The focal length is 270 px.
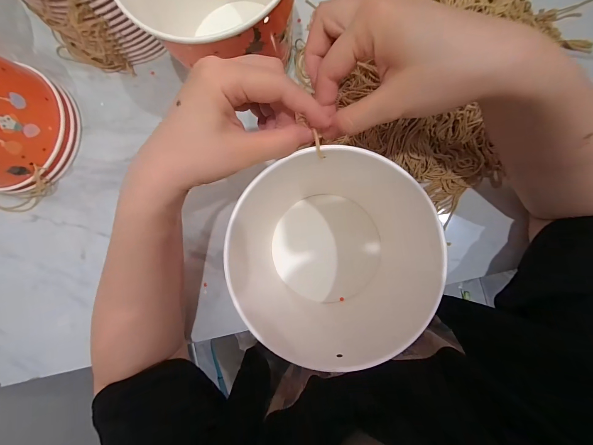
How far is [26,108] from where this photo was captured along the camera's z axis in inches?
11.81

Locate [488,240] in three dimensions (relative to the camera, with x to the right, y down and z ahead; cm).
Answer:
(23.3, 2.2, 32.7)

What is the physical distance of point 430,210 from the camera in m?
0.20

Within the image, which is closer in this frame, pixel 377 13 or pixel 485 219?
pixel 377 13

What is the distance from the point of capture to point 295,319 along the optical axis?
0.25 meters

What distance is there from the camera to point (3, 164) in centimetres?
30.2

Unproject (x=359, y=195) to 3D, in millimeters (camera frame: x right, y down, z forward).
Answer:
(76, -33, 328)

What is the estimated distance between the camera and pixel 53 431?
0.46 m

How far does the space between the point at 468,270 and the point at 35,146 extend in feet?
1.75

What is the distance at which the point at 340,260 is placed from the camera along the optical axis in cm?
33.5

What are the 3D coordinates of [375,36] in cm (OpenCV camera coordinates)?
(4.6, -10.9, 15.8)

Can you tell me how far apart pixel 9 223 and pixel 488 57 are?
1.752 ft

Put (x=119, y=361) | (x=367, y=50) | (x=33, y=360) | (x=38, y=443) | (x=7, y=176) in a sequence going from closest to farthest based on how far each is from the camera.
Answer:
1. (x=367, y=50)
2. (x=119, y=361)
3. (x=7, y=176)
4. (x=33, y=360)
5. (x=38, y=443)

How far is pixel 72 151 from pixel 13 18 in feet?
0.62

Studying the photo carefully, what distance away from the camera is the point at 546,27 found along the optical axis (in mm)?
321

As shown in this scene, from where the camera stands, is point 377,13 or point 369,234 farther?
point 369,234

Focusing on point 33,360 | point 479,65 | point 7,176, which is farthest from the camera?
point 33,360

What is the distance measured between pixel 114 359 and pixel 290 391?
180 mm

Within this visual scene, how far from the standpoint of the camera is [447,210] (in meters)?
0.33

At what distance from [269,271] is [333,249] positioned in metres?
0.08

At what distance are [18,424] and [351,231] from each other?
588 mm

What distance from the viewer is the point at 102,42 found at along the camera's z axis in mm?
314

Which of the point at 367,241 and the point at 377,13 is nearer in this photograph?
the point at 377,13
